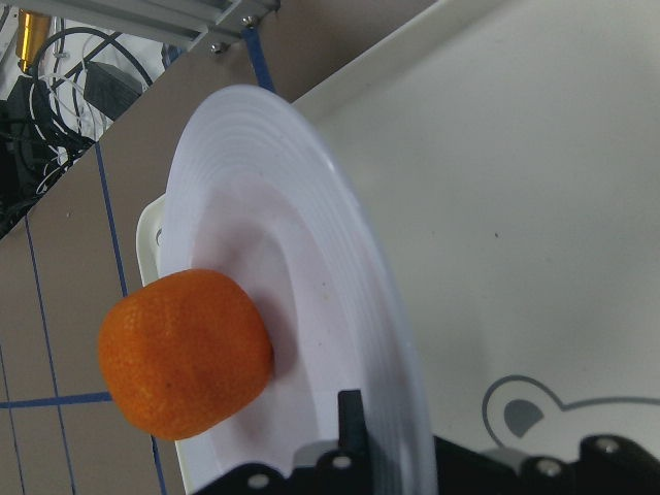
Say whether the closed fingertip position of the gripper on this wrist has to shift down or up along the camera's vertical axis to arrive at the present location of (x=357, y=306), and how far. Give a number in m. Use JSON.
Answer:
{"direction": "up", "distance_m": 0.041}

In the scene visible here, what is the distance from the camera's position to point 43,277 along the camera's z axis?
22.57 inches

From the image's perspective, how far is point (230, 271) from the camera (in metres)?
0.245

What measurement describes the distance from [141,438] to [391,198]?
13.93 inches

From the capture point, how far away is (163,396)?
0.207m

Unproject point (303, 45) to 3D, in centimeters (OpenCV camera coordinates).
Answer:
(-1.5, -10.9, 25.9)

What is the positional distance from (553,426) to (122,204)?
1.226ft

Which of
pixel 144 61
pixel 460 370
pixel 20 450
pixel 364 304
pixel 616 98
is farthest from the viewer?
pixel 20 450

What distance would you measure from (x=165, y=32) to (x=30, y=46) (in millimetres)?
595

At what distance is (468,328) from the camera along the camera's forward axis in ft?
0.676

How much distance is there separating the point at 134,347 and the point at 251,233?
0.071m

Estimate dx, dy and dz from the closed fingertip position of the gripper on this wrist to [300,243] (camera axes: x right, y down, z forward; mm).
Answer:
(-25, -59, 38)

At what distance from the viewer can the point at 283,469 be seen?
0.236 metres

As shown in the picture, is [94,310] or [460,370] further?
[94,310]

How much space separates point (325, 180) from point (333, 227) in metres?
0.014

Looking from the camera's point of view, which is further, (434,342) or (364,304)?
(434,342)

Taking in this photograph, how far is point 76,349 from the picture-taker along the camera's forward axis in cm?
52.4

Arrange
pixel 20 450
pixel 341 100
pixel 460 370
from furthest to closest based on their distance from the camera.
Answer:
1. pixel 20 450
2. pixel 341 100
3. pixel 460 370

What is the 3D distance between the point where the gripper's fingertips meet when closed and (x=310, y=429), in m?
0.070

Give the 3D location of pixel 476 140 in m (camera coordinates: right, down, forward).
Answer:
(0.059, -0.044, 0.197)

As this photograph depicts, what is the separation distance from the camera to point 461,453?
4.51 inches

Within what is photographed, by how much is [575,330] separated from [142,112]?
346mm

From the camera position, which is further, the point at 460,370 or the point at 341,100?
the point at 341,100

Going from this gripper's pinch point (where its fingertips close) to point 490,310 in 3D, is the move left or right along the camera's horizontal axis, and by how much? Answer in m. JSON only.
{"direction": "right", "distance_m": 0.054}

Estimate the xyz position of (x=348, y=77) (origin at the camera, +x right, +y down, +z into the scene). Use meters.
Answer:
(0.008, -0.081, 0.230)

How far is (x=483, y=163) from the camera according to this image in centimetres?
19.6

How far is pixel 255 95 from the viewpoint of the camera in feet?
0.536
